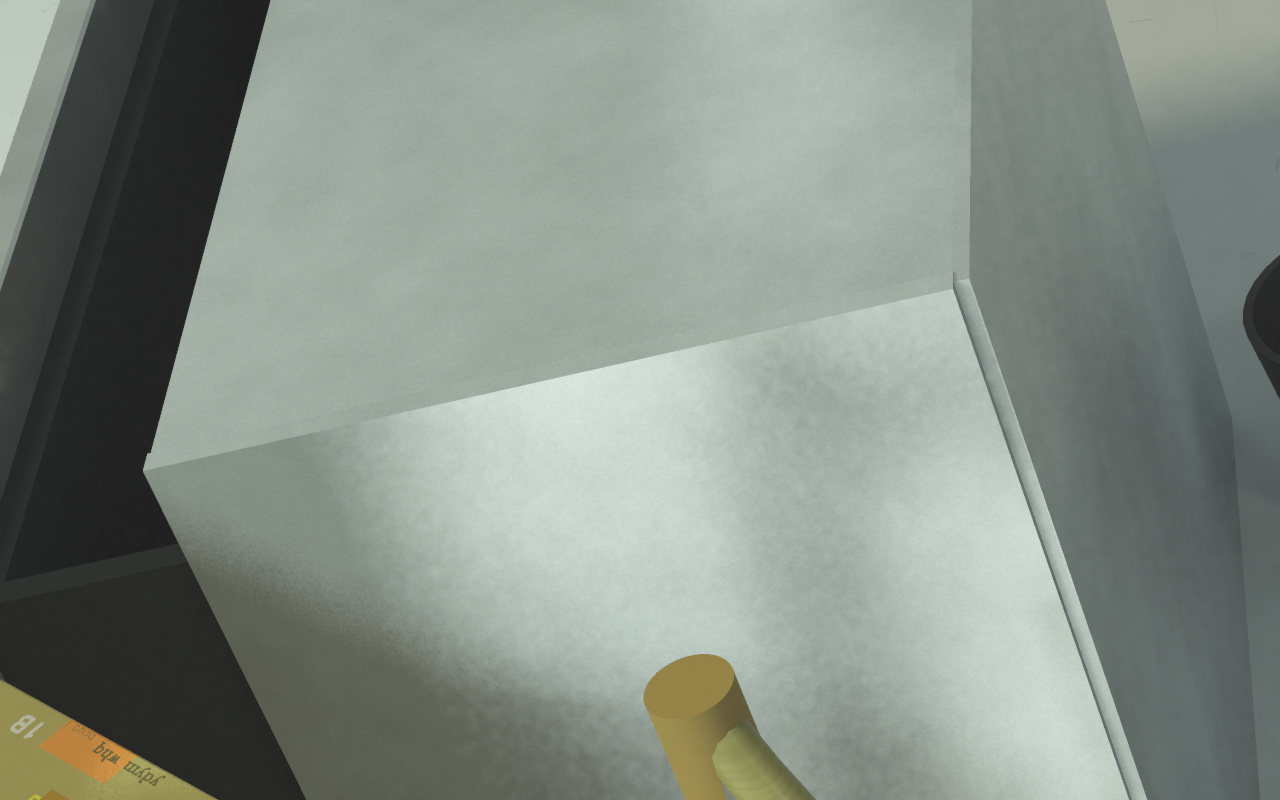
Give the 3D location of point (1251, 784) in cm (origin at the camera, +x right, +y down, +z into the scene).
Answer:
(17.4, 10.9, 118.4)

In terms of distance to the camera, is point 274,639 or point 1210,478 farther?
point 1210,478

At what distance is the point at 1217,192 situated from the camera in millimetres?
1443

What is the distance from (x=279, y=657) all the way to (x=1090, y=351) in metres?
0.227

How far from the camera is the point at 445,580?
0.955 metres

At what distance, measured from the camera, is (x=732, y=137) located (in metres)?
0.974

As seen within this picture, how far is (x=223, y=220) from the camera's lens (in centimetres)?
102.0

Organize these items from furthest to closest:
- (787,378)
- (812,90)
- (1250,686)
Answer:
(1250,686), (812,90), (787,378)

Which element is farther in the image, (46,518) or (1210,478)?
(1210,478)

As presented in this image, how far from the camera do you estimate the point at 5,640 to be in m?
0.991

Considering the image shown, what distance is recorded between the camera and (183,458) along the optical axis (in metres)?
0.940

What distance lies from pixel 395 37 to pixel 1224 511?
33.7cm

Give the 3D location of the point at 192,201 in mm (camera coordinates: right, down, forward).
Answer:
(-126, -56, 1175)

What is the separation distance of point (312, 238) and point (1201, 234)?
0.506 meters

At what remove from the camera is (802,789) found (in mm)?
871

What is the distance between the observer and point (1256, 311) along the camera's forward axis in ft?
4.107

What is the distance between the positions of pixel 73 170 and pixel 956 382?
30.5 cm

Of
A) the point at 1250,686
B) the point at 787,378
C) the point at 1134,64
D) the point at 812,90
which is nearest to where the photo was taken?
the point at 787,378

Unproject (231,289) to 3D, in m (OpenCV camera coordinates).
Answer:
(-0.097, -0.026, 0.993)

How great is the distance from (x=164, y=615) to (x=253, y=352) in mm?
68

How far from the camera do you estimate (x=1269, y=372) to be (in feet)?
4.060

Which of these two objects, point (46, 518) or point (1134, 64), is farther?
point (1134, 64)
